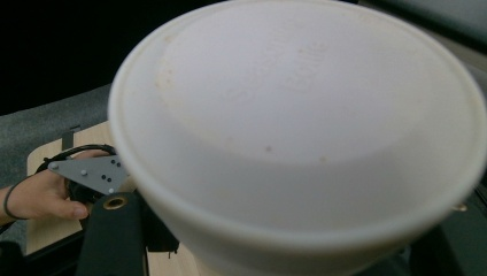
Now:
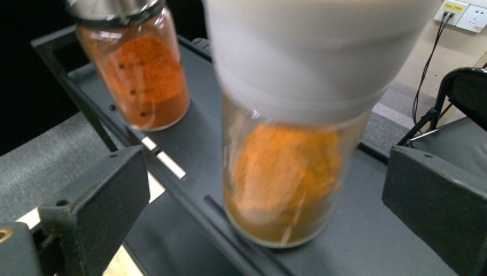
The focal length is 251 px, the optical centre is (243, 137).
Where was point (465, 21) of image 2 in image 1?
out of view
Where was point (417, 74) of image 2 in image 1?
out of view
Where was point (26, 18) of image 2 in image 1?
out of view
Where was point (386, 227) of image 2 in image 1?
out of view
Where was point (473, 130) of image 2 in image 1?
out of view
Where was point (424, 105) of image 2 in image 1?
out of view
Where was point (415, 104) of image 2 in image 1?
out of view
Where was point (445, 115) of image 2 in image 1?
out of view
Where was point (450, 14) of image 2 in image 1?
out of view
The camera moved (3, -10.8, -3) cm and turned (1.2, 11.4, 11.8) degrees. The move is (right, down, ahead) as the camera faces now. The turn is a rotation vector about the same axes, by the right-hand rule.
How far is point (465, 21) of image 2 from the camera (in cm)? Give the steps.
Same point in image 1: out of view, so can't triangulate
Depth ≈ 104.1 cm
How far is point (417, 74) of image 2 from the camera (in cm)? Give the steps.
Same point in image 1: out of view, so can't triangulate
Depth ≈ 136.9 cm
